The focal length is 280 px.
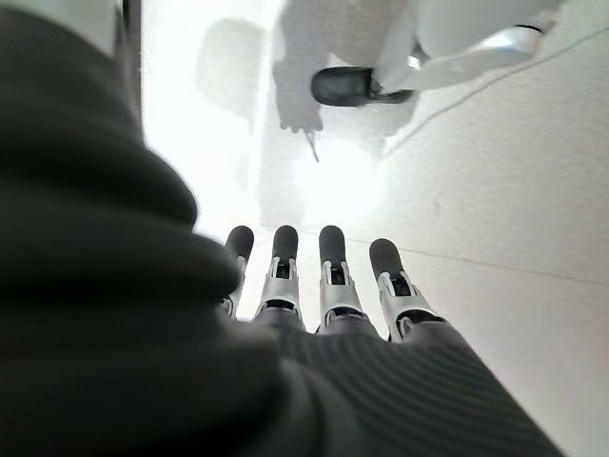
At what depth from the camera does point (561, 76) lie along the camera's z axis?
0.455m

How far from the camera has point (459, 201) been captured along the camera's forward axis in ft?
1.727

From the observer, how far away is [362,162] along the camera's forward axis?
527 millimetres

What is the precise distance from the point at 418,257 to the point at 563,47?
41.7cm

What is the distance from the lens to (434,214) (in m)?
0.538

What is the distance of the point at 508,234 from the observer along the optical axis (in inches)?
21.03

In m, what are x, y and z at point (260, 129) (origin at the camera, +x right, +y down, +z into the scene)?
(-0.039, -0.191, 0.530)

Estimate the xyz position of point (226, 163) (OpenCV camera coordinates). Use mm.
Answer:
(-106, -132, 552)

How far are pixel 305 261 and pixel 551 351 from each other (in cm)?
55.7

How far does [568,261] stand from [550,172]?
0.183 m

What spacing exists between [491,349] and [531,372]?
112mm

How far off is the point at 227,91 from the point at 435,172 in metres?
0.407

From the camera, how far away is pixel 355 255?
0.576 metres

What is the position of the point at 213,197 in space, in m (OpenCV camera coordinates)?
(-0.137, -0.067, 0.573)

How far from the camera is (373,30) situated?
46.9cm

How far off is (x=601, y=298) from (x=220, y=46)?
88.5cm

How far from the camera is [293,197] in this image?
1.834ft

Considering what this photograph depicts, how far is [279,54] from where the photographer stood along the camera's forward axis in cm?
49.5
